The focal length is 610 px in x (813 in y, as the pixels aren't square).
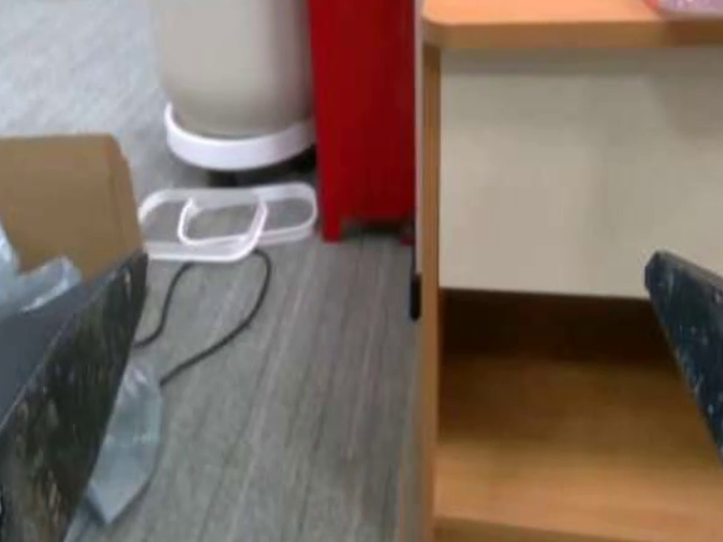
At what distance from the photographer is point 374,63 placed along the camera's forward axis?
3.029 ft

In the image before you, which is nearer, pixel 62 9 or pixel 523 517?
pixel 523 517

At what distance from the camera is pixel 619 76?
0.39m

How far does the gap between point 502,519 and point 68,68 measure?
165.8 cm

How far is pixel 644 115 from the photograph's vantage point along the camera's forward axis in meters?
0.40

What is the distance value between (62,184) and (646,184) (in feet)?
2.55

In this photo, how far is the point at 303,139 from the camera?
1.14 metres

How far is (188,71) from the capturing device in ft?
3.45

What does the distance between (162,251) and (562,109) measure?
79.5 cm

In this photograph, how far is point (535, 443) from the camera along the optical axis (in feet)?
2.10

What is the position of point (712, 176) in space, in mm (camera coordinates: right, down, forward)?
(232, -47, 404)

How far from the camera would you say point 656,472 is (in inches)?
24.10

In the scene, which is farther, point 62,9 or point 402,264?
point 62,9

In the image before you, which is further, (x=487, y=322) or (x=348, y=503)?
(x=487, y=322)

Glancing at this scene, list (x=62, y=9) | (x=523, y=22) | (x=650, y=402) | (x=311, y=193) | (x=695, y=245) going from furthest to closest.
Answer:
(x=62, y=9) > (x=311, y=193) > (x=650, y=402) > (x=695, y=245) > (x=523, y=22)

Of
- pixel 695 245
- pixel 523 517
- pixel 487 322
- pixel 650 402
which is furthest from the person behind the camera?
pixel 487 322

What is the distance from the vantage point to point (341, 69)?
3.039ft

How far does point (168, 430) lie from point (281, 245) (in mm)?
348

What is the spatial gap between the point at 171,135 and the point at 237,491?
63.4cm

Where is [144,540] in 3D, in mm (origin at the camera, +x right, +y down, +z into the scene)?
(-241, 224, 664)

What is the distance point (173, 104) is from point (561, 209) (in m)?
0.88

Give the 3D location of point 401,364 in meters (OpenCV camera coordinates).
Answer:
(0.055, 0.096, 0.835)

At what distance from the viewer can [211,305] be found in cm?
94.3
